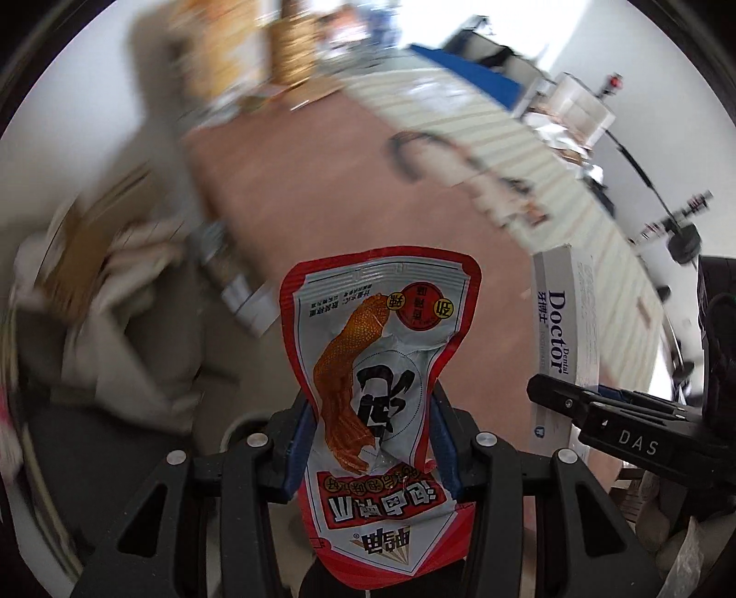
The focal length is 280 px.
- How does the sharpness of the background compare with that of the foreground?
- The background is noticeably blurred, whereas the foreground is considerably sharper.
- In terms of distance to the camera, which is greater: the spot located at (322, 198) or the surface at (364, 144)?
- The surface at (364, 144).
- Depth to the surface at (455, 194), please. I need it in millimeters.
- About 409 mm.
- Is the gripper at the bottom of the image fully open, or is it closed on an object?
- Closed on an object
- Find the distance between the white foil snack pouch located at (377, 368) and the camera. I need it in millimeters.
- About 109 mm.
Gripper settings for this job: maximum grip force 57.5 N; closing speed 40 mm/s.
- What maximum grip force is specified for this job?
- The maximum grip force specified for this job is 57.5 N.
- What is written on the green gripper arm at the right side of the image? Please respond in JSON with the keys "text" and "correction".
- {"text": "DAS", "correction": "The gripper arm is black, not green."}
